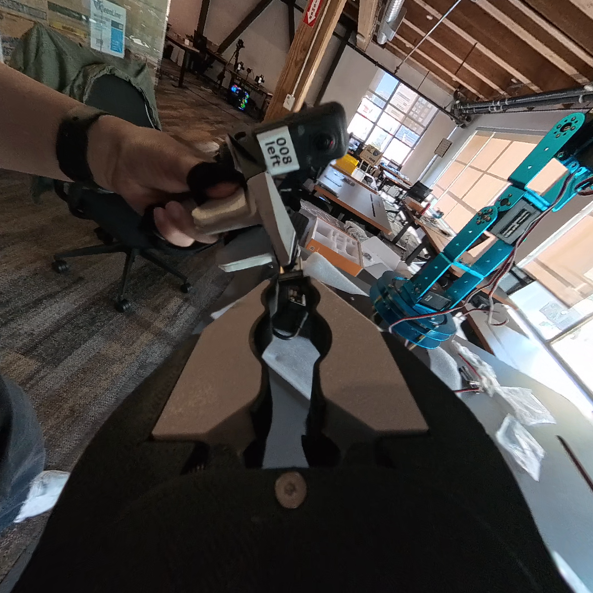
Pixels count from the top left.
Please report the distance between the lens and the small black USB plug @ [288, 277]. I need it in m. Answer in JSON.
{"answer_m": 0.15}
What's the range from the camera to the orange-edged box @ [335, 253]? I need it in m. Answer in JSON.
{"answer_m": 1.28}
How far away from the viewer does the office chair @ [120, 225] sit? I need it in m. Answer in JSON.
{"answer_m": 1.19}
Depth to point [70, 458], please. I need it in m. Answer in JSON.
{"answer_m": 0.92}
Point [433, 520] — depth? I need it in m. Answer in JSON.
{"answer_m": 0.05}
